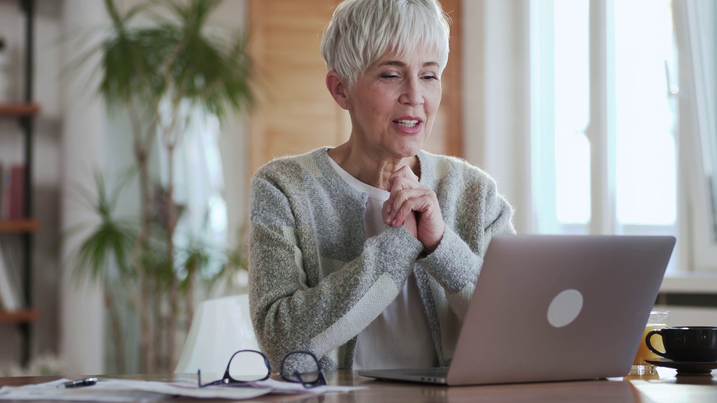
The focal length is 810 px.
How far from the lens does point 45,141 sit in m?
4.03

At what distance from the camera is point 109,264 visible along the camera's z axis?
4109 mm

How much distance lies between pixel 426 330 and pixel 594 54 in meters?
1.86

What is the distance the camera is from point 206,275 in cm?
367

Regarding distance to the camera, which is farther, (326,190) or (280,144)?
(280,144)

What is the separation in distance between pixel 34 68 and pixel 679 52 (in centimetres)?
300

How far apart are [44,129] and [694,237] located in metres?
3.02

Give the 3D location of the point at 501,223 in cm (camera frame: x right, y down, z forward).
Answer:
(30, 4, 168)

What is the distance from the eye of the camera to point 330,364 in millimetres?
1514

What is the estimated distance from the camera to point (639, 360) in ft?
4.58

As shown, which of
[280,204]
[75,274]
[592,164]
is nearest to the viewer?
[280,204]

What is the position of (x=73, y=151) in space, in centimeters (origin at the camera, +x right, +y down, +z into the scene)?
(-134, -23, 384)

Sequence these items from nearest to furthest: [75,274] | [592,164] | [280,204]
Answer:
1. [280,204]
2. [592,164]
3. [75,274]

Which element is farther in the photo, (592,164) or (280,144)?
(280,144)

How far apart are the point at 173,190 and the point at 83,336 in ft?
2.68

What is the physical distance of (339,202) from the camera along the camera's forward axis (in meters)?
1.66

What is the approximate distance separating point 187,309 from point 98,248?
0.47 metres

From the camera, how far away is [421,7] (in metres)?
1.59

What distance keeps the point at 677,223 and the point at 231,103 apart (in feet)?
6.44

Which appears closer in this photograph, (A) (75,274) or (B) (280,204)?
(B) (280,204)

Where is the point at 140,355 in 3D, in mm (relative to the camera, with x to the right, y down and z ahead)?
(-1101, 781, 4121)

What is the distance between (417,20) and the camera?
1.57 metres

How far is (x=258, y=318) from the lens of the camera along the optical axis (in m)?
1.42
